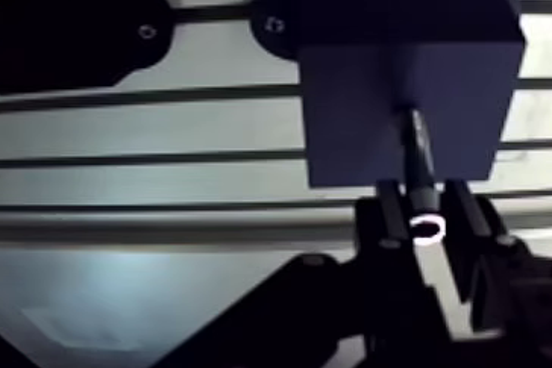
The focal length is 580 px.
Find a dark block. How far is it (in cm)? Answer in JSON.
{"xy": [408, 20], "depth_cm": 18.5}
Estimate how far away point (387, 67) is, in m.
0.185
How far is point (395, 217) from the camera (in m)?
0.152
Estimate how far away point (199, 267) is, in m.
0.400
